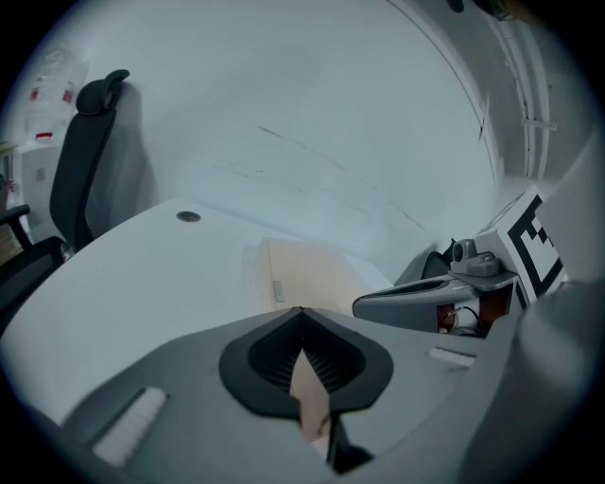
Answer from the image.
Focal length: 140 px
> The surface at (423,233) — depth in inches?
29.1 inches, roughly.
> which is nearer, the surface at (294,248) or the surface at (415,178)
The surface at (294,248) is closer to the camera.
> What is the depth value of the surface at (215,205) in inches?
That's 18.0 inches.
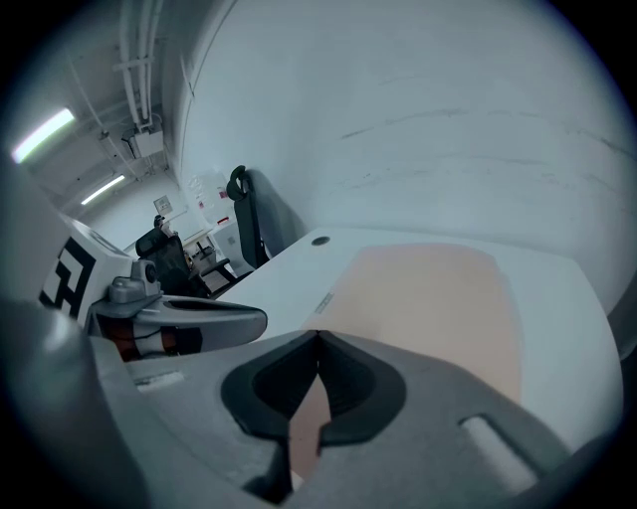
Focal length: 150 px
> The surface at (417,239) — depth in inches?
14.9 inches, roughly.
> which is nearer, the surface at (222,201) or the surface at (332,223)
The surface at (332,223) is closer to the camera.
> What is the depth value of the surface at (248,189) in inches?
That's 32.6 inches.
